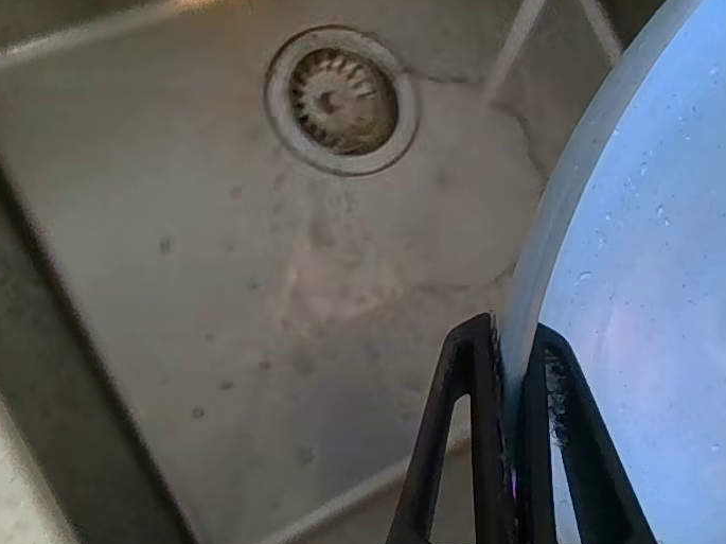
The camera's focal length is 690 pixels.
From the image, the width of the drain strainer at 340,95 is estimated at 12 cm.
